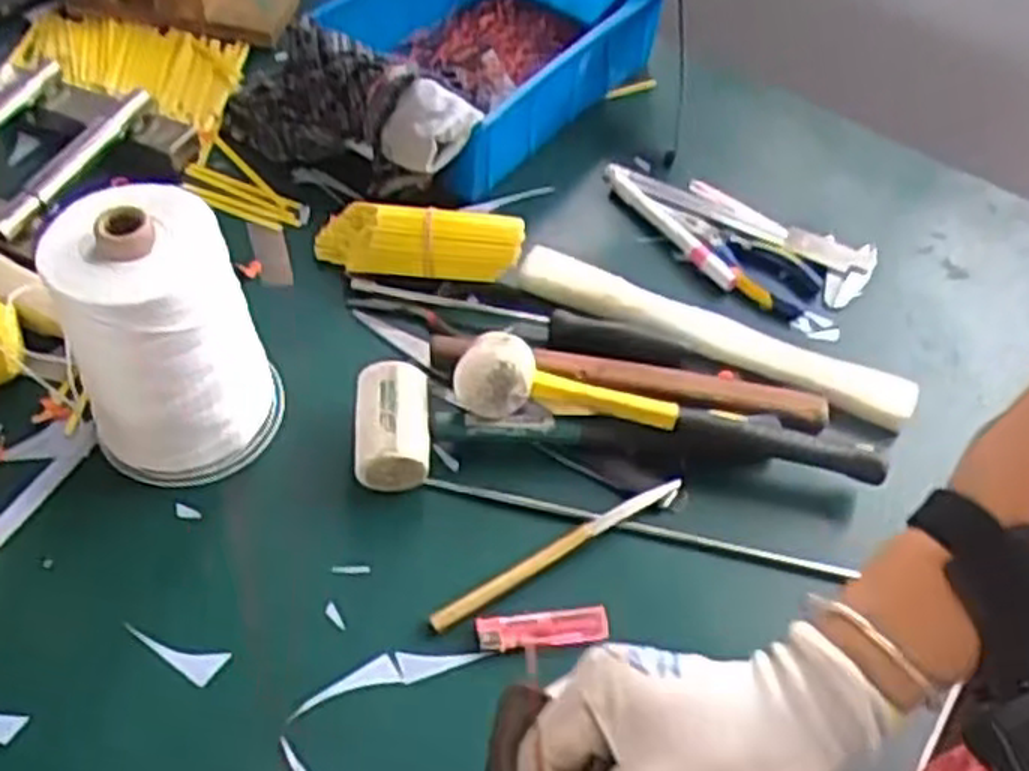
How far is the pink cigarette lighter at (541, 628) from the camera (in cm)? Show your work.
Edges: (476, 636), (609, 623)
True size parallel to the image plane ≈ 8.0 cm
Size in pixels = √((609 - 476)² + (636 - 623)²) = 134 px
Focal length ≈ 1000 px
Depth = focal length · true size / size in pixels = 1000 · 8.0 / 134 = 59.7 cm
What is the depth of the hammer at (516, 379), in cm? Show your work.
Edges: (452, 385), (882, 453)
True size parallel to the image plane ≈ 29.0 cm
Size in pixels = √((882 - 452)² + (453 - 385)²) = 435 px
Depth = focal length · true size / size in pixels = 1000 · 29.0 / 435 = 66.7 cm
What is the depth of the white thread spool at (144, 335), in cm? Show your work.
Edges: (107, 187), (212, 482)
True size parallel to the image plane ≈ 19.2 cm
Size in pixels = √((212 - 107)² + (482 - 187)²) = 313 px
Depth = focal length · true size / size in pixels = 1000 · 19.2 / 313 = 61.3 cm
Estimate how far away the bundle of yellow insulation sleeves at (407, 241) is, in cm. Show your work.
Edges: (318, 233), (522, 252)
True size parallel to the image plane ≈ 15.7 cm
Size in pixels = √((522 - 318)² + (252 - 233)²) = 205 px
Depth = focal length · true size / size in pixels = 1000 · 15.7 / 205 = 76.6 cm
